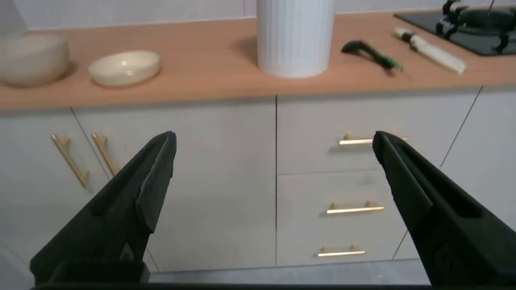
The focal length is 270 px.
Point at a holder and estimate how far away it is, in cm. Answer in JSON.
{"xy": [295, 36], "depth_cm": 42.3}
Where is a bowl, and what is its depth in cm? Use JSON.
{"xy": [32, 58], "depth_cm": 44.6}
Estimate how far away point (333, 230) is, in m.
0.735
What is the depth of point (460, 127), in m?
0.538
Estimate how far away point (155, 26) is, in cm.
87.2
